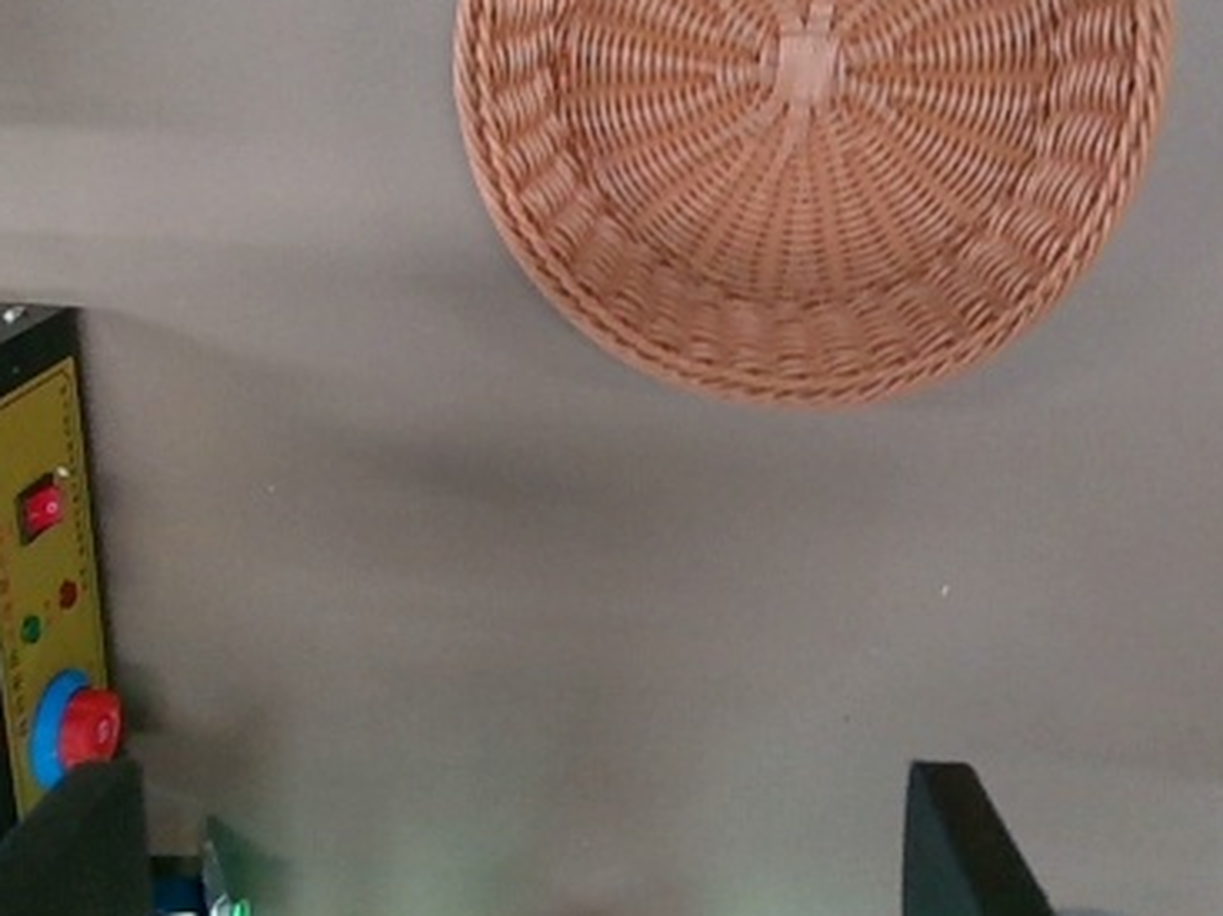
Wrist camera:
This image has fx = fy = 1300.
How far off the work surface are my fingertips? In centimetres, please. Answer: The tips are 46.4cm up.
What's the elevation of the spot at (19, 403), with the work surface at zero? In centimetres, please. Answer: It's 6.9cm up.
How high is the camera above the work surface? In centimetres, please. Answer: It's 60.1cm up.
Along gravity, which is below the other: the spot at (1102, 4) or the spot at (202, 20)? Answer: The spot at (202, 20) is lower.
